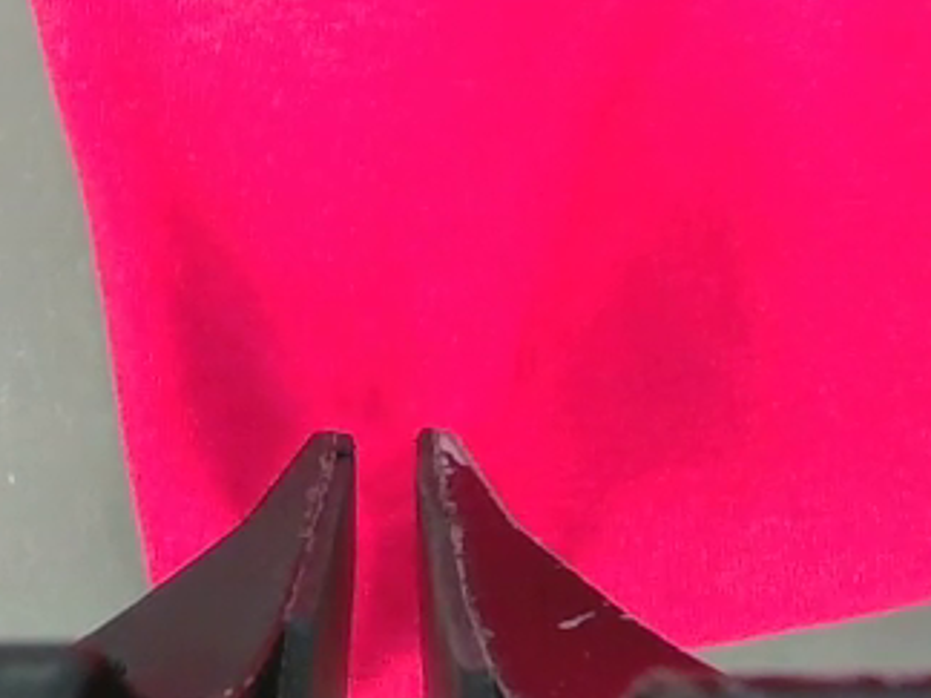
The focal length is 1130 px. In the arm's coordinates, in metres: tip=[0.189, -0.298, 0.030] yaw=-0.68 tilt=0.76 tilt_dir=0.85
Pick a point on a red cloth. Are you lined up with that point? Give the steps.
Red cloth: at (688, 61)
Going straight down, the gripper lands at: (380, 451)
Offset right in the picture ~ 0.040 m
Offset up in the picture ~ 0.051 m
Picture right, in the arm's axes = (cos(yaw), sin(yaw)) = (cos(-0.68), sin(-0.68)) = (0.778, -0.629)
Picture up, in the arm's axes = (-sin(yaw), cos(yaw)) = (0.629, 0.778)
Move = offset right * picture right + offset up * picture up = 0.040 * (0.778, -0.629) + 0.051 * (0.629, 0.778) = (0.063, 0.015) m
New position = tip + move = (0.189, -0.298) + (0.063, 0.015) = (0.252, -0.283) m
Distance to move = sqrt(0.063**2 + 0.015**2) = 0.065 m
Lined up (within 0.02 m)? 0.065 >= 0.02, so no
